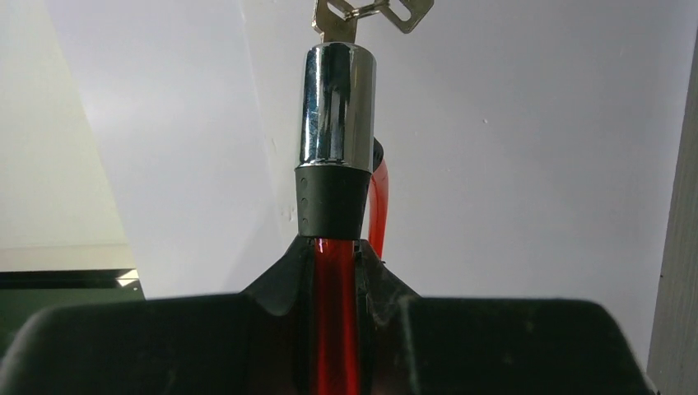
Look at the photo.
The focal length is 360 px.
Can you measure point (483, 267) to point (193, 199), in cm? 53.3 cm
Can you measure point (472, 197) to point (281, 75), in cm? 35.5 cm
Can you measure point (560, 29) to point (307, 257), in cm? 51.6 cm
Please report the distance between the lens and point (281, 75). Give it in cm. 55.9 cm
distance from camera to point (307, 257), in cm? 10.9 cm
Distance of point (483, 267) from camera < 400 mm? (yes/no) No
